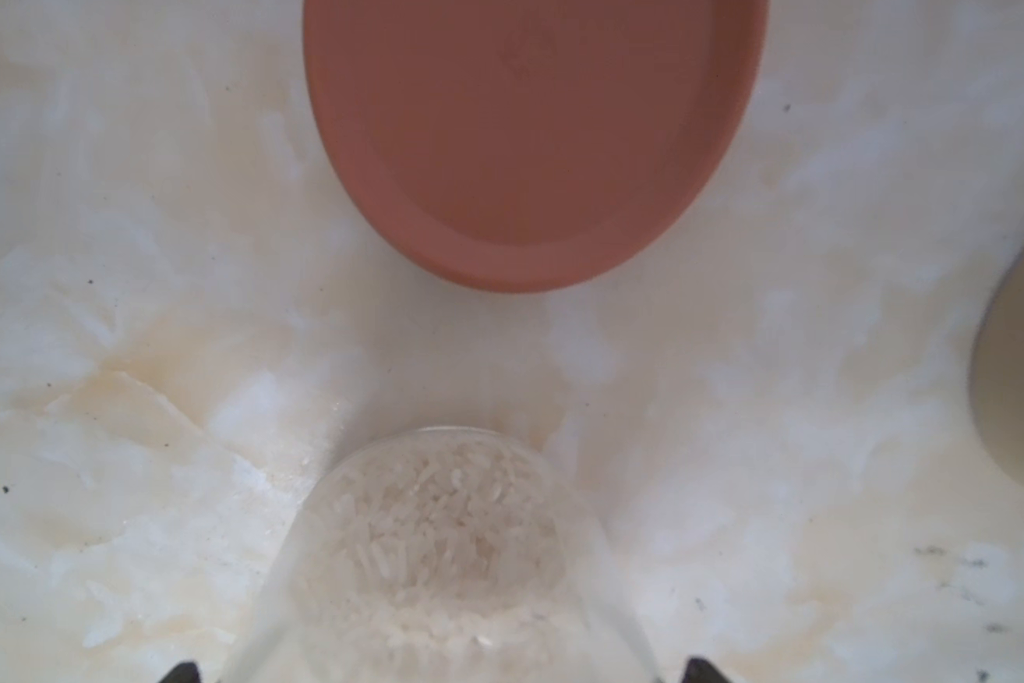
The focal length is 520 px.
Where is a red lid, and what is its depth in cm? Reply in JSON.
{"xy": [529, 93], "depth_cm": 9.4}
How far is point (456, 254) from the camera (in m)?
0.10
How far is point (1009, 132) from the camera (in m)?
0.10
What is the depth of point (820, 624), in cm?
14.9
